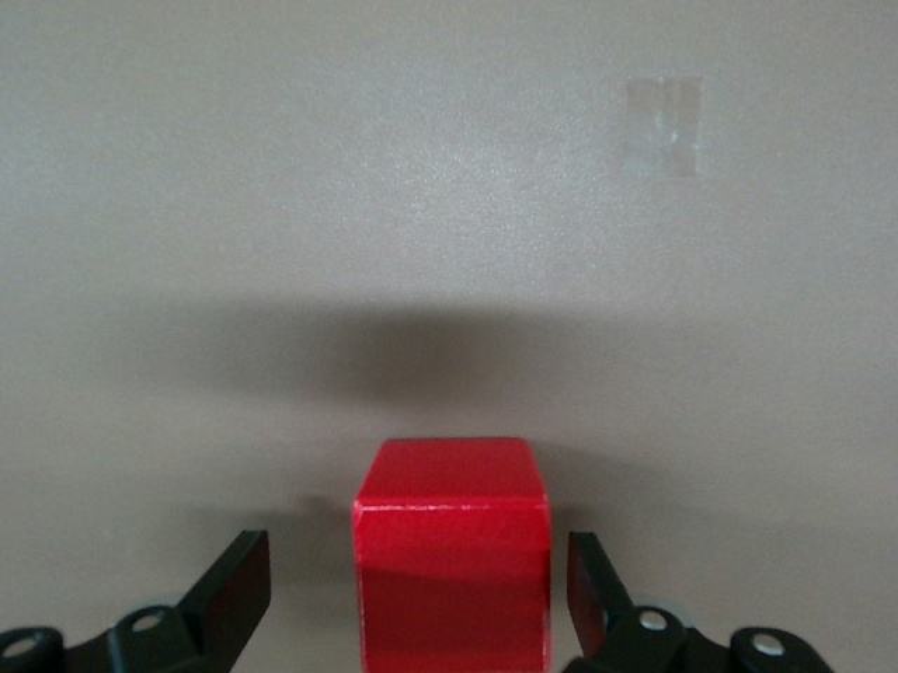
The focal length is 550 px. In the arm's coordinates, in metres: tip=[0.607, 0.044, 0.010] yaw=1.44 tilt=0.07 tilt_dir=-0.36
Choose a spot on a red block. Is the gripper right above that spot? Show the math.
Red block: at (451, 512)
Spot straight below the gripper: (419, 548)
Error right in the image ≈ 0.011 m
Error up in the image ≈ 0.025 m
Image right, in the arm's axes = (cos(yaw), sin(yaw)) = (cos(1.44), sin(1.44)) = (0.130, 0.991)
Image up, in the arm's axes = (-sin(yaw), cos(yaw)) = (-0.991, 0.130)
Move = error right * image right + error up * image up = 0.011 * (0.130, 0.991) + 0.025 * (-0.991, 0.130) = (-0.023, 0.014) m
Goal = tip + move = (0.607, 0.044) + (-0.023, 0.014) = (0.584, 0.058) m
Length of the move = sqrt((-0.023)^2 + 0.014^2) = 0.027 m
Lined up (within 0.02 m)? 0.027 >= 0.02, so no
